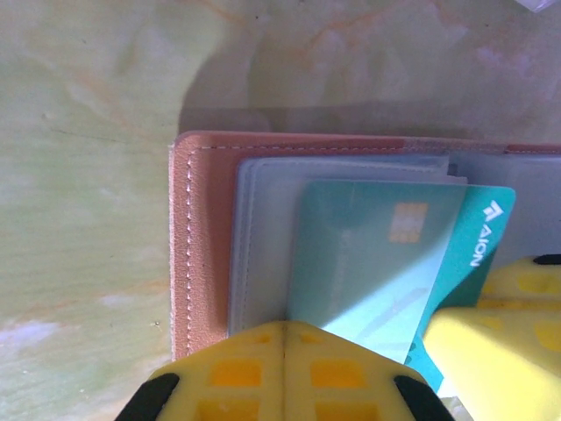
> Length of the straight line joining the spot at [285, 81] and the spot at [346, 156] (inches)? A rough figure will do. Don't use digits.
One inch.
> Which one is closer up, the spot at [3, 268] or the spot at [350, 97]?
The spot at [3, 268].
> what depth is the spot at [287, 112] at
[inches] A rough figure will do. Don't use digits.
Three inches.
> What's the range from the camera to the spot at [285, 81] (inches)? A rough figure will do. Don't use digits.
Three inches.
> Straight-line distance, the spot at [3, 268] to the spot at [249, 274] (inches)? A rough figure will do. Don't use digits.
Two inches.
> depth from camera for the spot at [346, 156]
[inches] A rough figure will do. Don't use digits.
Three inches.
